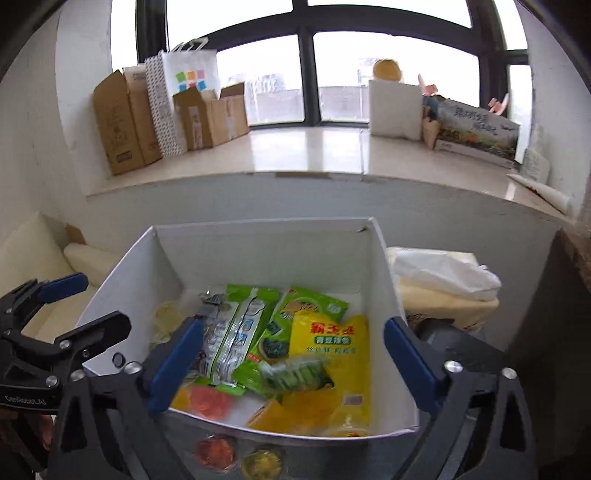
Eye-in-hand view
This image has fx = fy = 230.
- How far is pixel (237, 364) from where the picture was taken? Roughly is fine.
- I'd say 22 centimetres.
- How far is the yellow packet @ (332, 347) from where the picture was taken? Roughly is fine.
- I'd say 21 centimetres.
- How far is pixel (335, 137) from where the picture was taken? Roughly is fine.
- I'd say 56 centimetres.
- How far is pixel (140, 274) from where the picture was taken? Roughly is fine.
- I'd say 25 centimetres.
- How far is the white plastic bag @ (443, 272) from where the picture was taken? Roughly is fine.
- I'd say 18 centimetres.
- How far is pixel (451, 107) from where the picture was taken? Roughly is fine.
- I'd say 38 centimetres.
